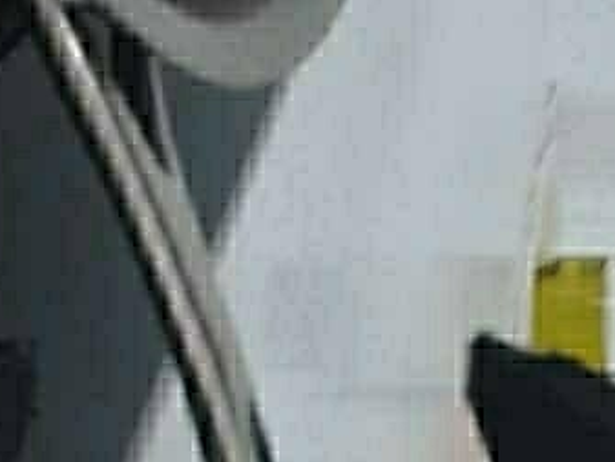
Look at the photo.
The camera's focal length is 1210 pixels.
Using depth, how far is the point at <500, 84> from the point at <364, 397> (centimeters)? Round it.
29 cm
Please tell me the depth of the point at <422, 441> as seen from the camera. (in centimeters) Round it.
54 cm.
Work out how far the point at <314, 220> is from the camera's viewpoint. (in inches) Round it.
It's about 16 in away.
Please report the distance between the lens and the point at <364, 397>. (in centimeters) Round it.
Approximately 46 cm.
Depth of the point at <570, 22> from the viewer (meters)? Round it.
It's roughly 0.81 m from the lens.
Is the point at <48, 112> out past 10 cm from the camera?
Yes
